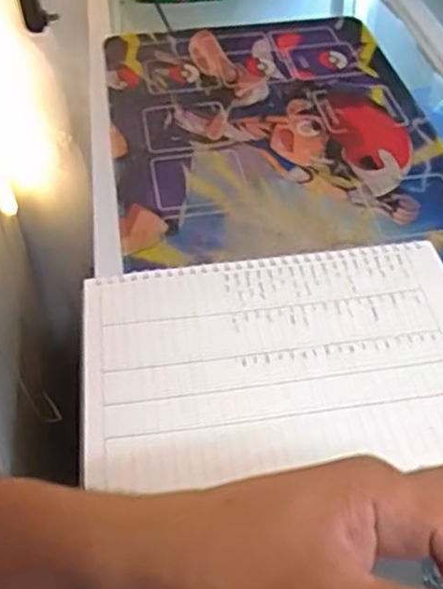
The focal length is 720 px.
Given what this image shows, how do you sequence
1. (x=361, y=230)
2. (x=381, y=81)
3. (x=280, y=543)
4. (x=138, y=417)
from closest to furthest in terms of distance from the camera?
(x=280, y=543)
(x=138, y=417)
(x=361, y=230)
(x=381, y=81)

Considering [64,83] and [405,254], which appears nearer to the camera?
[405,254]

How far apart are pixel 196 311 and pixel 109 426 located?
4.14 inches

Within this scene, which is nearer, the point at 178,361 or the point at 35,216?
the point at 178,361

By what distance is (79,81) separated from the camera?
3.432ft

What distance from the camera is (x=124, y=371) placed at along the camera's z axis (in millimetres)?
459

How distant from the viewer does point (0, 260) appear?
1.224m

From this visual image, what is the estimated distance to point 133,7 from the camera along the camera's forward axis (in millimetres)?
952

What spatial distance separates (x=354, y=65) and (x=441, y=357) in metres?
0.400

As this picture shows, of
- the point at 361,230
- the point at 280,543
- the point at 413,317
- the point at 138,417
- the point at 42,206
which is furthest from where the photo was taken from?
the point at 42,206

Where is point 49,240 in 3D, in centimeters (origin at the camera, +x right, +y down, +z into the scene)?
(-28.7, -9.2, 120.6)

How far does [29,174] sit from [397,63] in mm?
586

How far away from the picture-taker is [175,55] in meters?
0.765

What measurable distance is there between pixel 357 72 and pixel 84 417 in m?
0.479

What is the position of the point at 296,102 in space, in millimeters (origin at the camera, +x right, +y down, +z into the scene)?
(74, -189, 697)

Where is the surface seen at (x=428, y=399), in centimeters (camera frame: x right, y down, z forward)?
(12.7, 6.4, 43.8)

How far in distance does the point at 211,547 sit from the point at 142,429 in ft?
0.667

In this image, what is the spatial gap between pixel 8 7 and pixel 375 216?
65.1 cm

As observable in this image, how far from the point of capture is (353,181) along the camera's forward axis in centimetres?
60.8

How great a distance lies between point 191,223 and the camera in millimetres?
580

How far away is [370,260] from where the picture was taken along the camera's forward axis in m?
0.521

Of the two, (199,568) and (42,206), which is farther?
(42,206)

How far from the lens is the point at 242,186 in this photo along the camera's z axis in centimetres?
61.1
